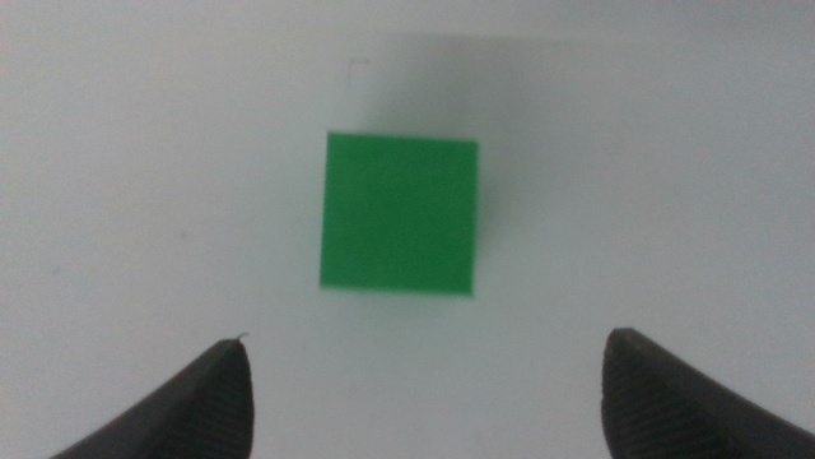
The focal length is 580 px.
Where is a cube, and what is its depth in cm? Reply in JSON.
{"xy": [401, 212], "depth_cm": 18.1}
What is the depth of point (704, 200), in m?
0.241
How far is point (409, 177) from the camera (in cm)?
18.1
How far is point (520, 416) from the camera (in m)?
0.233
